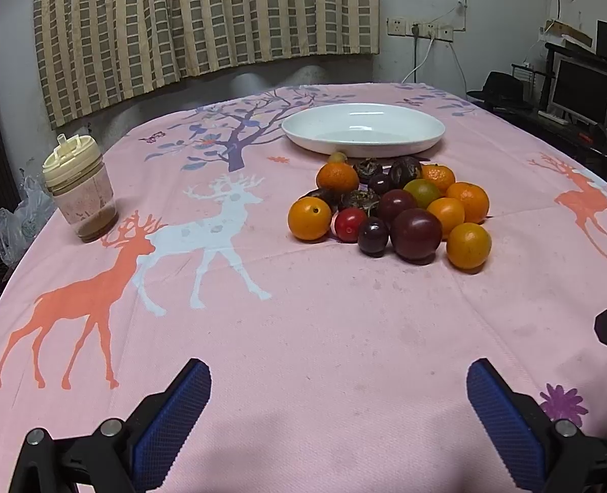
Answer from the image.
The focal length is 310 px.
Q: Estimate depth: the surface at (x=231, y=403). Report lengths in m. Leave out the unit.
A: 0.160
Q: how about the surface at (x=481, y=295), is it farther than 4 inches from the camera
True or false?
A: True
